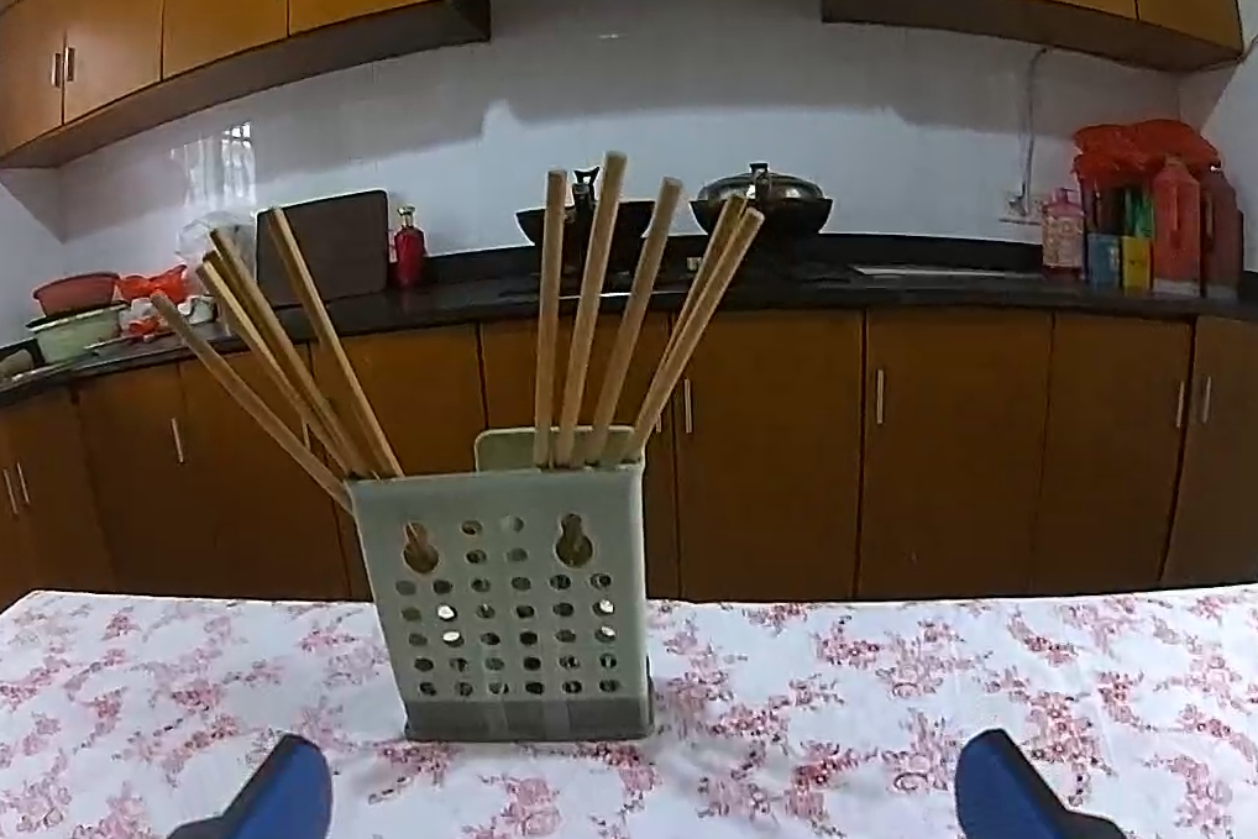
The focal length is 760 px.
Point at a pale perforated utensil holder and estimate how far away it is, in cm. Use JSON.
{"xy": [508, 571], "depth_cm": 33.4}
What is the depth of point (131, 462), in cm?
157.7
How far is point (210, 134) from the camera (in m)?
1.81
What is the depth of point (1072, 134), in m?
1.67
